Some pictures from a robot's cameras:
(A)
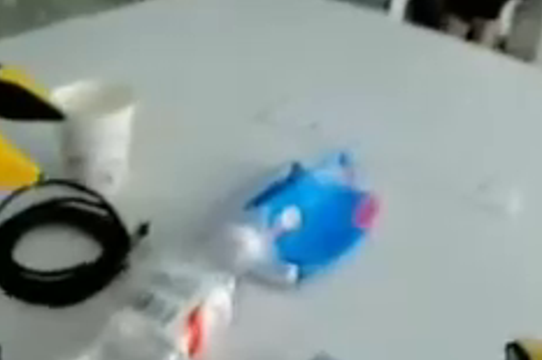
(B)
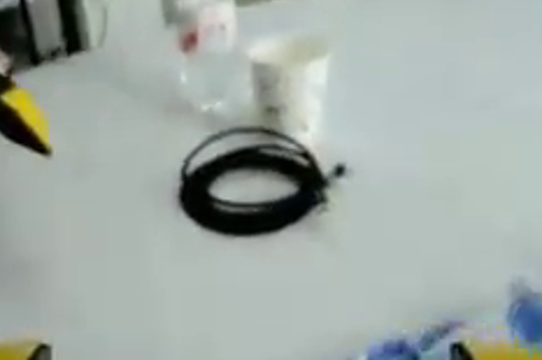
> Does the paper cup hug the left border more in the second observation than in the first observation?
no
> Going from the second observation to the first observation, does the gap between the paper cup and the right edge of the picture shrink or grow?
grow
